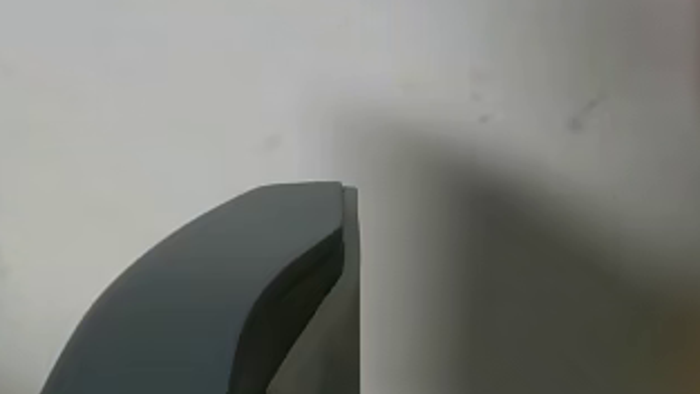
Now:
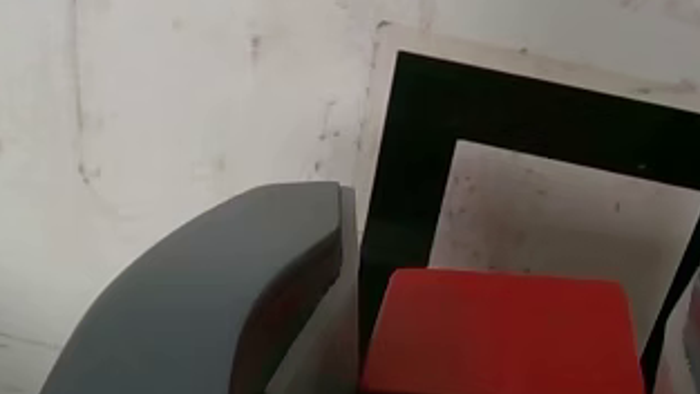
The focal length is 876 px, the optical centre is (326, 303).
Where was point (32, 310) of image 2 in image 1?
out of view
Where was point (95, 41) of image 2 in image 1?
out of view
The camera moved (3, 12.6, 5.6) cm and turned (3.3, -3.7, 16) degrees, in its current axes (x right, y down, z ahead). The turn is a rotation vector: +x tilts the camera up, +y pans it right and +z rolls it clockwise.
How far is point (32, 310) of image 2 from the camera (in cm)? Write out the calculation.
In image 1: out of view, so can't triangulate
Estimated depth ≈ 26.1 cm
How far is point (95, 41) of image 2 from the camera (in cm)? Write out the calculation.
In image 1: out of view, so can't triangulate
Estimated depth ≈ 21.3 cm
